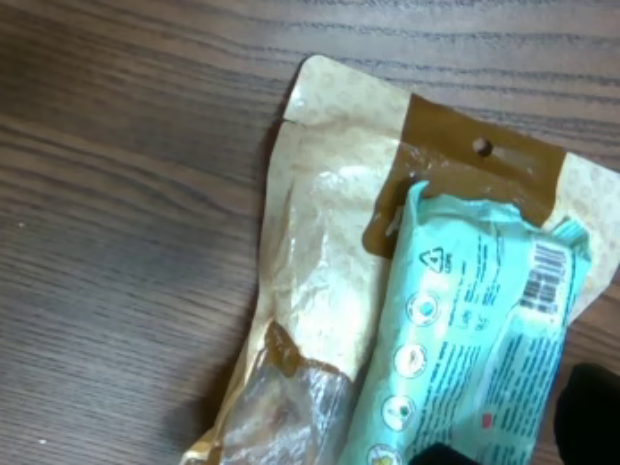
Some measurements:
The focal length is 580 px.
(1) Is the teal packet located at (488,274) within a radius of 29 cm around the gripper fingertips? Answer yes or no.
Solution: yes
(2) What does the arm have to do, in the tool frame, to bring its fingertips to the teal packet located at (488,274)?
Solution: 8.3 cm right, then 4.3 cm down, then 9.7 cm forward
